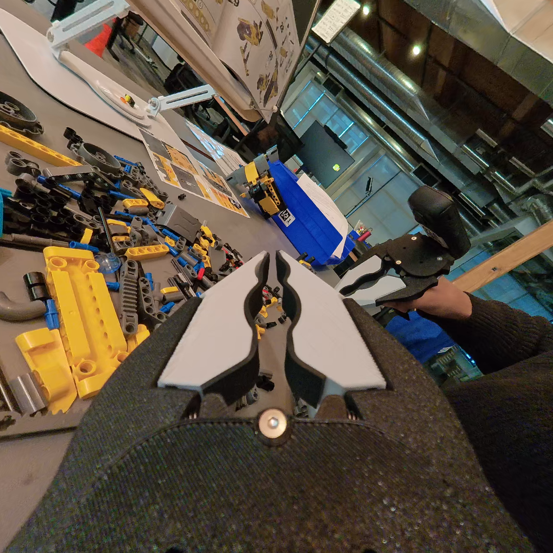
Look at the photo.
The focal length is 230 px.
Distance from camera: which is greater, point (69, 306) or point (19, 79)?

Point (19, 79)

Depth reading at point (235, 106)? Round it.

37 cm

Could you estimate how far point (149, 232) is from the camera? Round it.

19 cm

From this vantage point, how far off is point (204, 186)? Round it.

39 cm

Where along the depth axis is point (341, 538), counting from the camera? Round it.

4 cm

